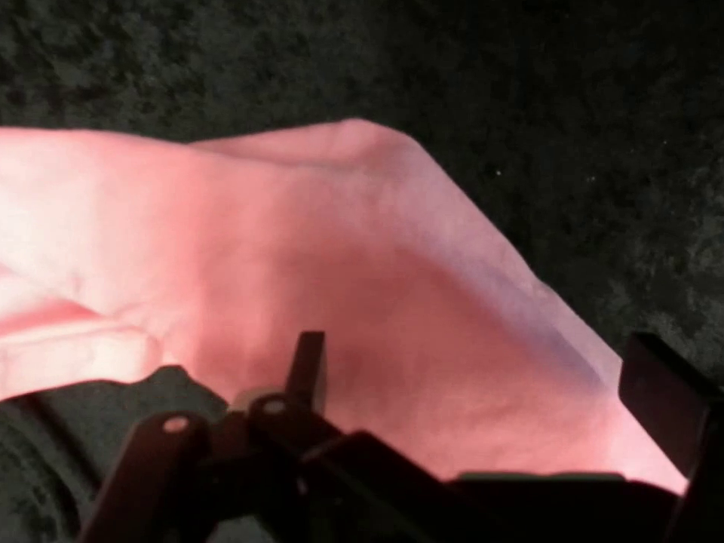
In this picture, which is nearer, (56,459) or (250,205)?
(250,205)

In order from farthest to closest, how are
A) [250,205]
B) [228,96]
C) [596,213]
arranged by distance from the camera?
[596,213], [228,96], [250,205]

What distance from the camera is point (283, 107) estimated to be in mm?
194

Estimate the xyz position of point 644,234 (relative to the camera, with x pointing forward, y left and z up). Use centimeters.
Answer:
(22.7, -11.7, 1.5)

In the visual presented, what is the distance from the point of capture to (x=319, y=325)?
17.1cm

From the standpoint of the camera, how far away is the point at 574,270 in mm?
228

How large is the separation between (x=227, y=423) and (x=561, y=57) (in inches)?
6.75

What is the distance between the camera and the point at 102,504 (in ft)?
0.28

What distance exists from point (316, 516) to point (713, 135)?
8.46 inches

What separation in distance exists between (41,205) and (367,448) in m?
0.13

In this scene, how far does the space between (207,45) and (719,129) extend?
19.6 cm

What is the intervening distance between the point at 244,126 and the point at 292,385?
0.11 meters

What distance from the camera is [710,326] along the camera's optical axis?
0.803 ft

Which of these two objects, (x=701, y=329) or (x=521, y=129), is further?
(x=701, y=329)

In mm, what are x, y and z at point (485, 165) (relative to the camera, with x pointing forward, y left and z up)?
(210, -47, 40)

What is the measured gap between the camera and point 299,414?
11.2cm

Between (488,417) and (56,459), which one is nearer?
(488,417)

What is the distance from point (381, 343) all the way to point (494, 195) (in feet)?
0.27

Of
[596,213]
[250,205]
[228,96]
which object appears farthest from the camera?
[596,213]

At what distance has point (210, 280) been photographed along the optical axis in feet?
0.57

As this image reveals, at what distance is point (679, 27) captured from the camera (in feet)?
0.67

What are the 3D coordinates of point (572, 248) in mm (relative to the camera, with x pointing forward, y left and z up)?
(225, -86, 9)

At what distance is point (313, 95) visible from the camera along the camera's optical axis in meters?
0.19
